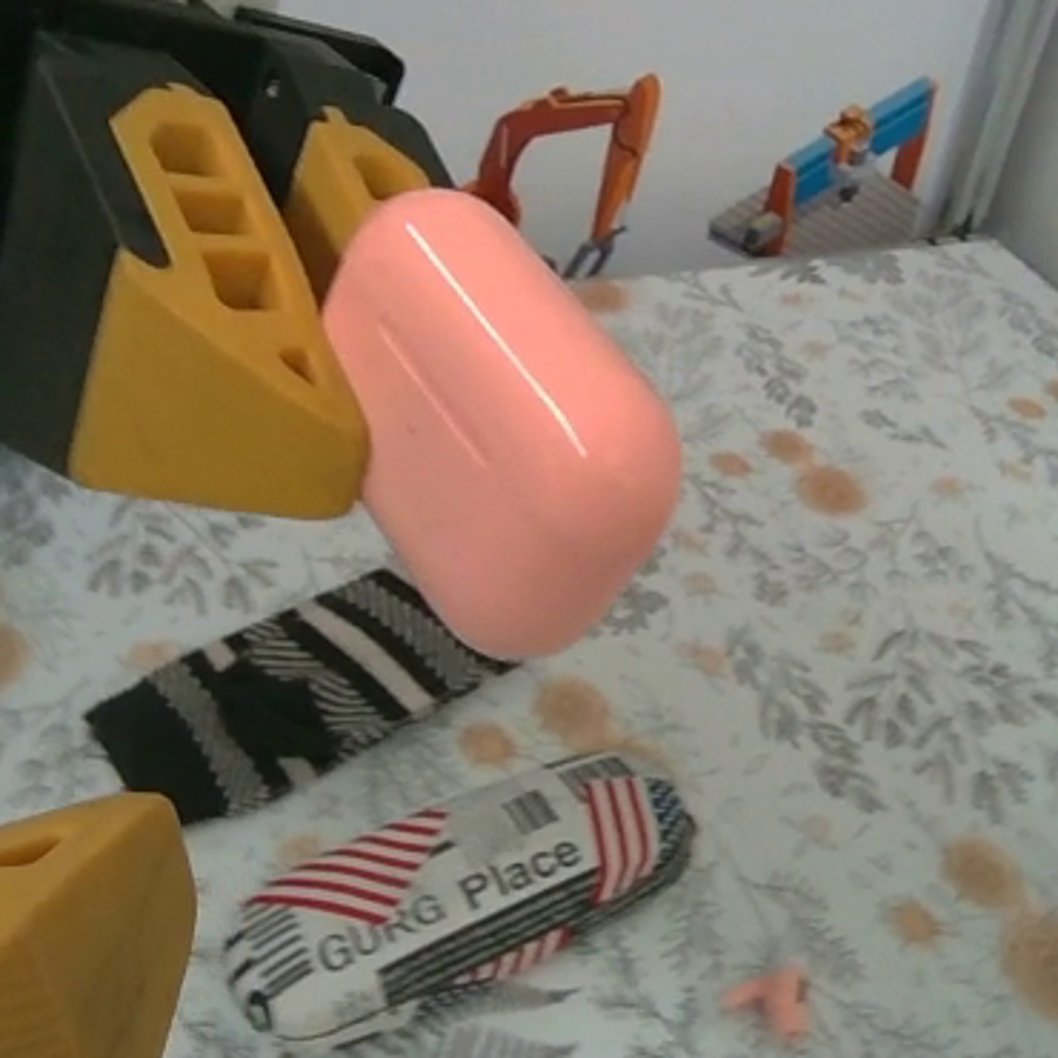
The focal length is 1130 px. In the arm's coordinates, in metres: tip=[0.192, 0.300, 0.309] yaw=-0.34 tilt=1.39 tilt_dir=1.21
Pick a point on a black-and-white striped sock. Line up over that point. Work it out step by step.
Black-and-white striped sock: at (278, 687)
Where the gripper would land: below the picture
Offset right in the picture ≈ -0.118 m
Offset up in the picture ≈ 0.246 m
Picture right, in the arm's axes = (cos(yaw), sin(yaw)) = (cos(-0.34), sin(-0.34)) = (0.943, -0.333)
Picture up, in the arm's axes = (-sin(yaw), cos(yaw)) = (0.333, 0.943)
Move = offset right * picture right + offset up * picture up = -0.118 * (0.943, -0.333) + 0.246 * (0.333, 0.943) = (-0.029, 0.271) m
Target = tip + move = (0.192, 0.300) + (-0.029, 0.271) = (0.163, 0.571) m
Distance to move = sqrt((-0.029)^2 + 0.271^2) = 0.273 m
Lined up to begin with (within 0.02 m)? 0.273 >= 0.02, so no
